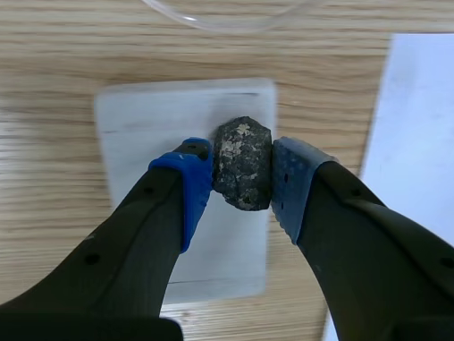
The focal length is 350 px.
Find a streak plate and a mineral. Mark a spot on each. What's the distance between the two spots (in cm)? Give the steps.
Streak plate: pixel (156, 127), depth ≈ 11.7 cm
Mineral: pixel (243, 162), depth ≈ 12.8 cm
Difference in the image plane ≈ 3.2 cm
Depth difference = 12.8 − 11.7 = 1.1 cm
Distance = √(difference in the image plane² + depth difference²) = √(3.2² + 1.1²) = 3.4 cm
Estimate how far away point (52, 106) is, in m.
0.125
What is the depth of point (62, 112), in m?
0.126
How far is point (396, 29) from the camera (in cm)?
12.4
